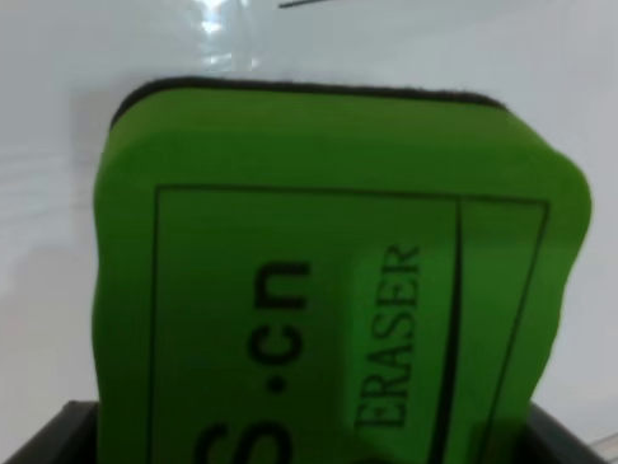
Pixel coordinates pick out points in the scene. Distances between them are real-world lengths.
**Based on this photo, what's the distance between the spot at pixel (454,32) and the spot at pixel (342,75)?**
1.6 in

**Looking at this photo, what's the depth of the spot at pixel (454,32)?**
10.5 in

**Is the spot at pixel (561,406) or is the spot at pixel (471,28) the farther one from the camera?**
the spot at pixel (561,406)

